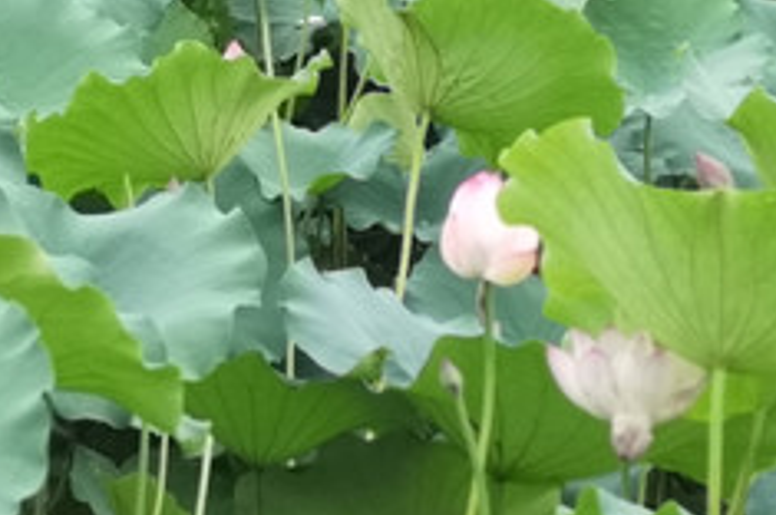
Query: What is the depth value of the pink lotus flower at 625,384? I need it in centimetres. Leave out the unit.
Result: 345.1
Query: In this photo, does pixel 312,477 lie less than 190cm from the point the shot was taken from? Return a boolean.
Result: false
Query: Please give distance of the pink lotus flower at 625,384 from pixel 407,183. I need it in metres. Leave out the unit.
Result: 0.443
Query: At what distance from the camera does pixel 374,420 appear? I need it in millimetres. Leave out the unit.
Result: 3567
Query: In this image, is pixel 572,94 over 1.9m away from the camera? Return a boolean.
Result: true
